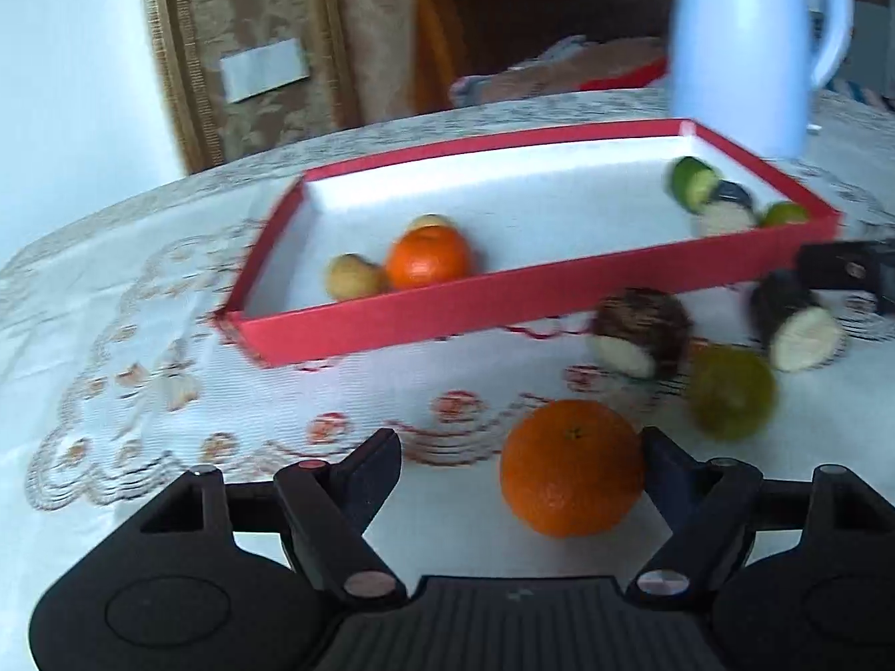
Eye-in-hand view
1. Against the white electric kettle, is the orange at [573, 465] positioned right or left in this shot?
[1] right [2] left
2
2. Is the orange at [573, 465] farther from or closer to the camera than the white electric kettle? State which.
[1] closer [2] farther
1
3. Does the orange at [573, 465] span less than 7.9 cm in width?
[1] Yes [2] No
1
4. Which way in the image, up or down, should the robot move the orange at [573, 465] to put it at the white electric kettle?
[1] down [2] up
2
